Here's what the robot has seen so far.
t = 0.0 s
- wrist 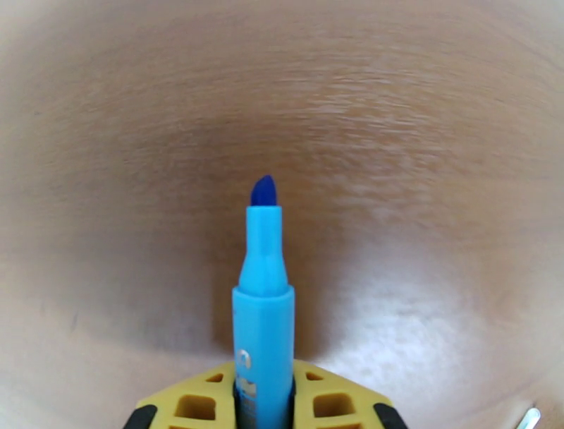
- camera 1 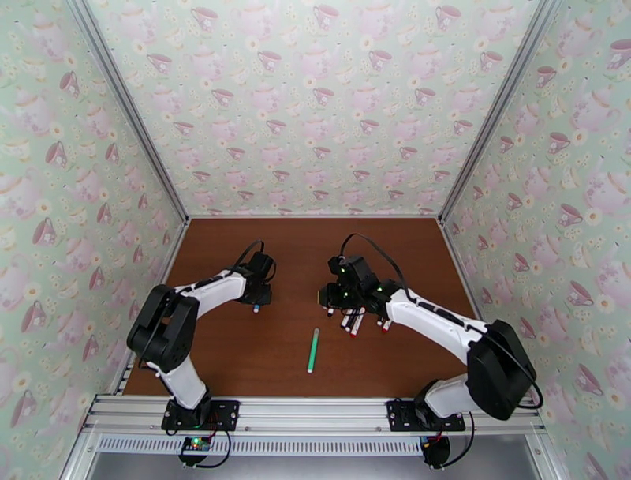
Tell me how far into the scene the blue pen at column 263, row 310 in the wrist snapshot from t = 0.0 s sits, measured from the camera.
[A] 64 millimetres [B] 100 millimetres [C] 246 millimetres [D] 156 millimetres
A
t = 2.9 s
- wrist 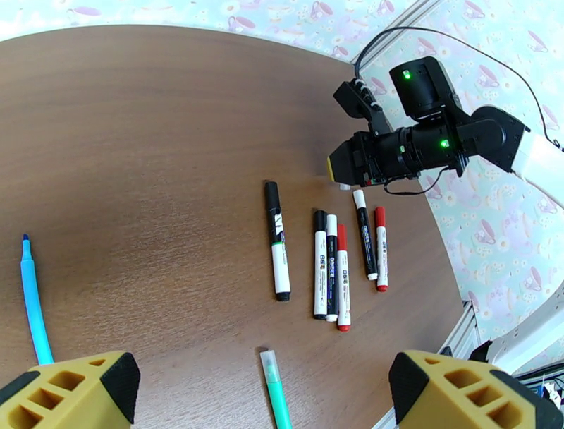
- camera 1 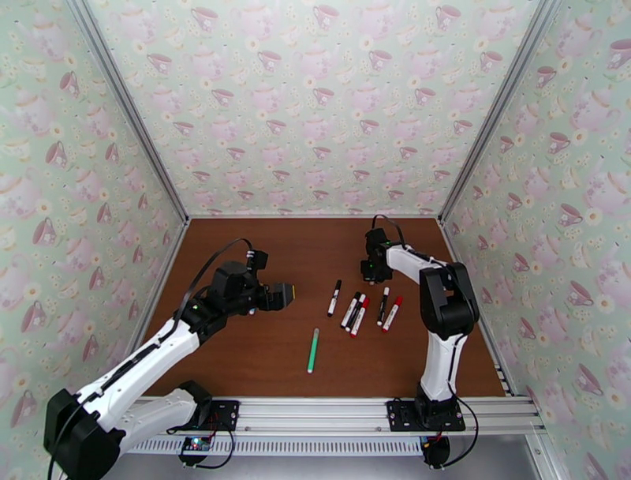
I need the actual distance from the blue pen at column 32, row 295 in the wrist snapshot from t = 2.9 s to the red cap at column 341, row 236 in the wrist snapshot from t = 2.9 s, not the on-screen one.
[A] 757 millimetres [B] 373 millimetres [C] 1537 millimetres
B
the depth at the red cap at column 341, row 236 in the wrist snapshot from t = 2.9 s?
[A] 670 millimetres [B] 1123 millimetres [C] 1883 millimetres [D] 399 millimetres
D
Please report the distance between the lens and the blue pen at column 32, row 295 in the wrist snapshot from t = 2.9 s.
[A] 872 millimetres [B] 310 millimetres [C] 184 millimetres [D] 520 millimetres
C
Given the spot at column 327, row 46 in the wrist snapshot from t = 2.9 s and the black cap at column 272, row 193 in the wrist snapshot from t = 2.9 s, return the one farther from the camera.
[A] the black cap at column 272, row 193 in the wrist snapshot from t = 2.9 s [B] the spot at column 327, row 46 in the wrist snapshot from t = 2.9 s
B
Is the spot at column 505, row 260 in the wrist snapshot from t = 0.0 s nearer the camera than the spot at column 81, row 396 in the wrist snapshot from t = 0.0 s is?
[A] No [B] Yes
B
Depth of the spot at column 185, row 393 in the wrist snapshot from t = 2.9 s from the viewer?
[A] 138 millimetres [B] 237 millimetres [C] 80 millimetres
B
